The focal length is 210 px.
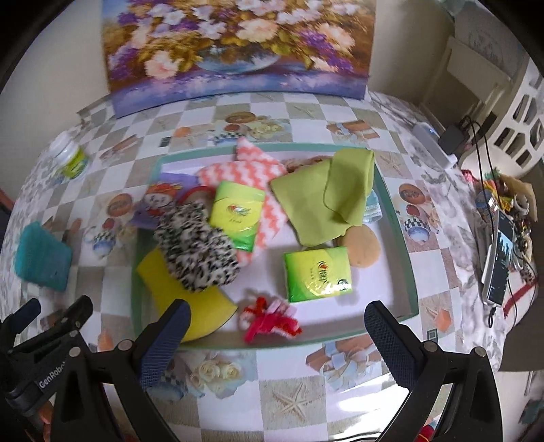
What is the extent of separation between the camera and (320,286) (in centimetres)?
18.6

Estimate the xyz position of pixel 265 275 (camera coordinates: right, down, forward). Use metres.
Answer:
(-0.011, 0.037, 0.211)

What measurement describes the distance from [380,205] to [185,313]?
0.805ft

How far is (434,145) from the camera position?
30.1 centimetres

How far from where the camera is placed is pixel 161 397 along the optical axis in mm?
152

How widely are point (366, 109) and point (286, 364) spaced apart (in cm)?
47.1

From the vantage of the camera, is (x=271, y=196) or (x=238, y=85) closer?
(x=271, y=196)

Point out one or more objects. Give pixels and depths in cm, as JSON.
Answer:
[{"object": "lime cloth", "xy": [326, 197], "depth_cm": 19.6}, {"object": "table", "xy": [292, 401], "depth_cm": 16.3}, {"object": "green tray", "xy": [399, 240], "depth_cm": 21.2}, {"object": "coral zigzag cloth", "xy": [245, 170], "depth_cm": 22.5}]

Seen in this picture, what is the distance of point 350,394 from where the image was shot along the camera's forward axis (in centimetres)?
16.5

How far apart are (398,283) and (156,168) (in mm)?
333

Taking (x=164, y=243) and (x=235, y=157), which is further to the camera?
(x=235, y=157)

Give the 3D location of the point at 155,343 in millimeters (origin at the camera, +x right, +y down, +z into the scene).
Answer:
(-48, 42, 66)

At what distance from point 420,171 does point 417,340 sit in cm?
34.3

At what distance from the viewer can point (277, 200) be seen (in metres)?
0.22

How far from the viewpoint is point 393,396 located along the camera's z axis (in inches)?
6.30

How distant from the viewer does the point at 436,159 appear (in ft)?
1.02

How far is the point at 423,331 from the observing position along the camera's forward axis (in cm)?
19.1

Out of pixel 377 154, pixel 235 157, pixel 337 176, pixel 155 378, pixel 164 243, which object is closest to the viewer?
pixel 155 378
